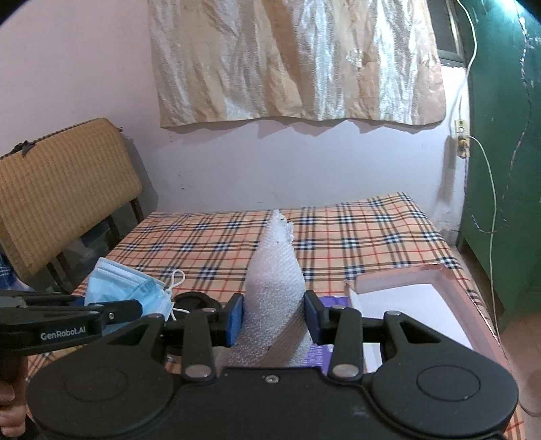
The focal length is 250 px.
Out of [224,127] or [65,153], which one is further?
[224,127]

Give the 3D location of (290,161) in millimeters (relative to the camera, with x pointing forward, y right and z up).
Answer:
(1086, 81, 338)

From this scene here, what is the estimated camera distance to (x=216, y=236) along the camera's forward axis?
2.086ft

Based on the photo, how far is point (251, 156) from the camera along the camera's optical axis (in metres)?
1.11

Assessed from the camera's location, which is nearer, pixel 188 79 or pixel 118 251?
pixel 118 251

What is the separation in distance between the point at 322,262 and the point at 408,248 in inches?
7.40

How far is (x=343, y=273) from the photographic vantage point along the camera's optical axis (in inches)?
18.02

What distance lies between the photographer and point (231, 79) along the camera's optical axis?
0.92 meters

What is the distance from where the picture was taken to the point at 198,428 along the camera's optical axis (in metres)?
0.04

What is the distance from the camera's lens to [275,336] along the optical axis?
4.64 inches

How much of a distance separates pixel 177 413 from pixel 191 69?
3.862 ft

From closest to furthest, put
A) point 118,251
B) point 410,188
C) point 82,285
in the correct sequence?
1. point 82,285
2. point 118,251
3. point 410,188

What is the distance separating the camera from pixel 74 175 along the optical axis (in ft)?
2.56

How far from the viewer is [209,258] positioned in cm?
56.1

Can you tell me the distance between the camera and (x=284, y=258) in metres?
0.14

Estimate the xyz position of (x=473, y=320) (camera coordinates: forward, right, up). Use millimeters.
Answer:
(271, 301, -124)

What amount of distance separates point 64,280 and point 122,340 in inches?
60.67

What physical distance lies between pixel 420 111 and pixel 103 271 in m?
1.15

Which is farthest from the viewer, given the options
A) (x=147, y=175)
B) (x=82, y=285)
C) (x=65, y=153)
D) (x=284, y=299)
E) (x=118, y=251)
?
(x=147, y=175)

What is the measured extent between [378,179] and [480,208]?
500mm

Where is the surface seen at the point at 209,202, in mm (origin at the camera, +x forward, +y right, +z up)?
(1276, -331, 181)

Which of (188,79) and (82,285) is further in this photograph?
(188,79)

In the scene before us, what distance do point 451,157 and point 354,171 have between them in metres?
0.49
